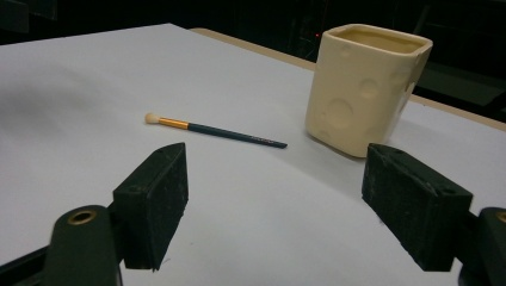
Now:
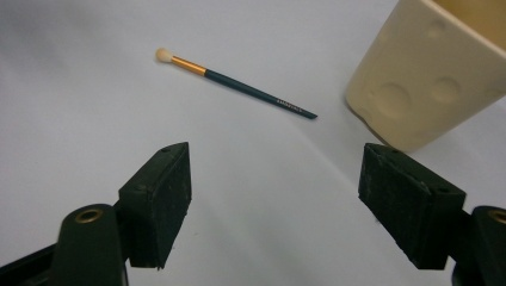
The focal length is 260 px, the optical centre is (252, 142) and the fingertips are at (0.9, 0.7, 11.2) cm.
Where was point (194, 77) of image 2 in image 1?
[178, 131]
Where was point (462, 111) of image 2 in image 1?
[386, 101]
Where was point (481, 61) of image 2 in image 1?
[379, 59]
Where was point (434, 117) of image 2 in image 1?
[371, 113]
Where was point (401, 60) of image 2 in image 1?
[334, 79]
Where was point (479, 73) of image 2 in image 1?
[382, 67]
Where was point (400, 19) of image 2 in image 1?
[324, 53]
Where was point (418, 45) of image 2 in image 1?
[340, 65]
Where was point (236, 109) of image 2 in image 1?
[218, 147]
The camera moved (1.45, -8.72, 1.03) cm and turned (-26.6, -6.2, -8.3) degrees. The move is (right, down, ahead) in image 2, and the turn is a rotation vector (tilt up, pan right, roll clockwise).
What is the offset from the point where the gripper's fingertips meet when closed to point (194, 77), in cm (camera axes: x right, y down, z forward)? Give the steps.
In image 1: (178, 131)
Lens distortion: small
Without the rotation = (178, 131) rotated by (26.6, 6.2, 8.3) degrees = (212, -10)
Disparity in y = -10 - 77 = -87 px
Pixels from centre = -10 - 142 = -152 px
Depth = (focal length * move down - pixels from centre * move ahead) / disparity = (260 * (-8.72) - (-152) * 1.03) / (-87) = (-2267.2 - (-156.56)) / (-87) = -2110.64 / (-87) = 24.3 cm
Right of the camera = (x - centre x) * depth / focal length = (194 - 252) * 24.3 / 260 = -5.4 cm
Down from the camera = (y - centre y) * depth / focal length = (77 - 142) * 24.3 / 260 = -6.1 cm
From the fingertips = (right, down, depth) - fingertips = (-5.4, -6.1, 24.3) - (0.9, 0.7, 11.2) = (-6.3, -6.8, 13.1) cm
Between the fingers? no
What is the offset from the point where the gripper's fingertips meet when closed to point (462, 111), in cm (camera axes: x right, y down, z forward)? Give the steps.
In image 1: (386, 101)
Lens distortion: small
Without the rotation = (386, 101) rotated by (26.6, 6.2, 8.3) degrees = (472, -22)
Disparity in y = -22 - 111 = -133 px
Pixels from centre = -22 - 142 = -164 px
Depth = (focal length * move down - pixels from centre * move ahead) / disparity = (260 * (-8.72) - (-164) * 1.03) / (-133) = (-2267.2 - (-168.92)) / (-133) = -2098.28 / (-133) = 15.8 cm
Right of the camera = (x - centre x) * depth / focal length = (462 - 252) * 15.8 / 260 = 12.8 cm
Down from the camera = (y - centre y) * depth / focal length = (111 - 142) * 15.8 / 260 = -1.9 cm
From the fingertips = (right, down, depth) - fingertips = (12.8, -1.9, 15.8) - (0.9, 0.7, 11.2) = (11.9, -2.6, 4.6) cm
Between the fingers? no
